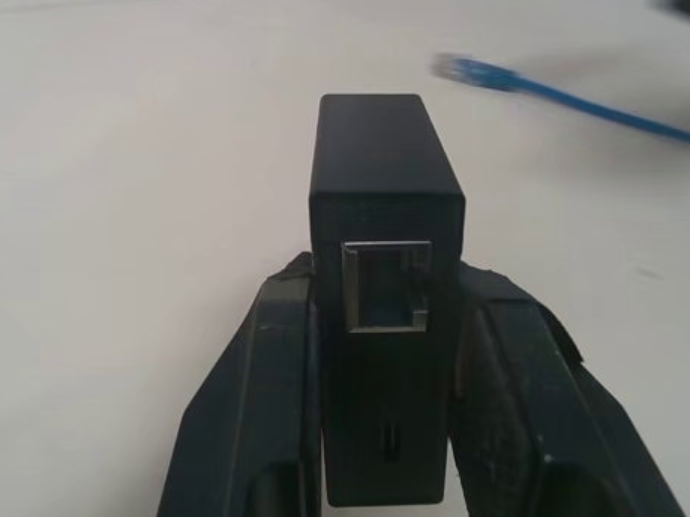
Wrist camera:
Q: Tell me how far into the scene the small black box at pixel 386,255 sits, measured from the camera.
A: 8 centimetres
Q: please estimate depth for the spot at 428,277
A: 8 centimetres
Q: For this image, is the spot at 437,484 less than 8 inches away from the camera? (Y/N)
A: Y
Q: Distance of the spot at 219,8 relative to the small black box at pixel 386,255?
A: 24 centimetres
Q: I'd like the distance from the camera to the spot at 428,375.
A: 8 centimetres
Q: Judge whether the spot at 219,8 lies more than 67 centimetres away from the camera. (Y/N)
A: N
